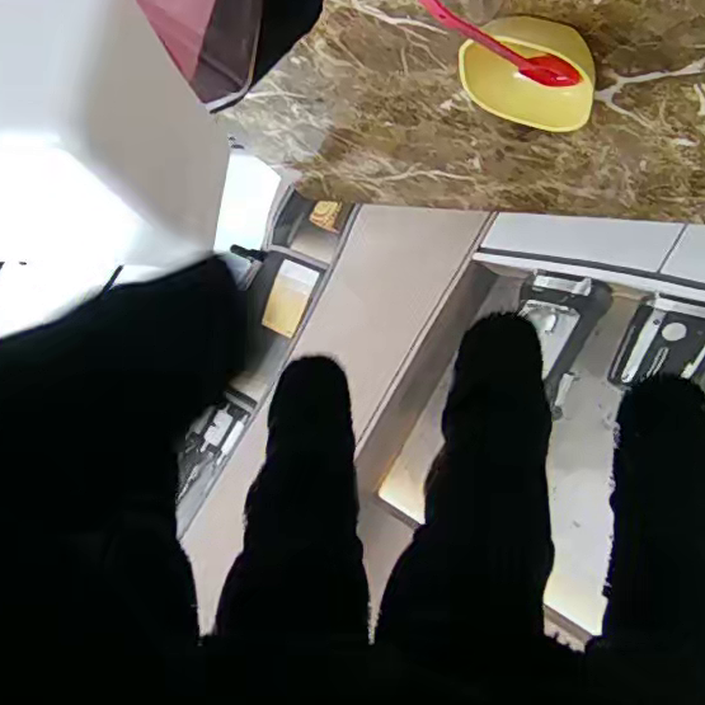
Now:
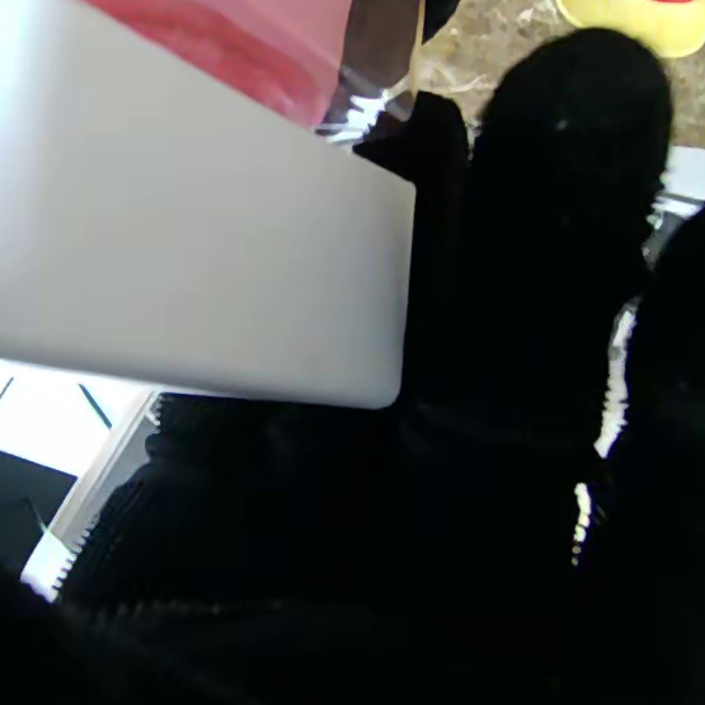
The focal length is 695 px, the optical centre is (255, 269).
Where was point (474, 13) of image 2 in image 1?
[402, 105]
